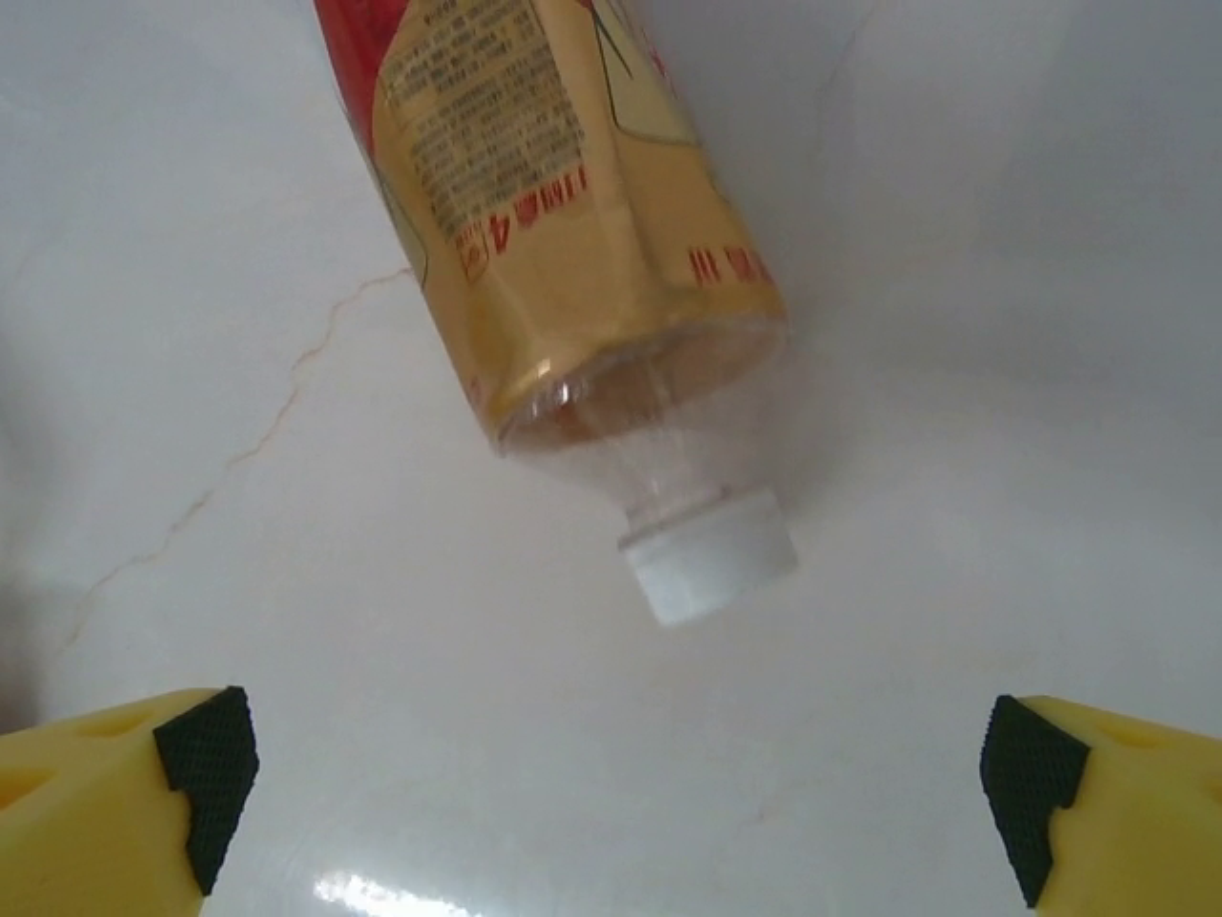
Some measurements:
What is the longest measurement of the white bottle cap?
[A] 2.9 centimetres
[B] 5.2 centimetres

[A] 2.9 centimetres

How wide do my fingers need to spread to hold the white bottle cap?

1.7 centimetres

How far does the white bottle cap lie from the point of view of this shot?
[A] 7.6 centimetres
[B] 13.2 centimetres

[B] 13.2 centimetres

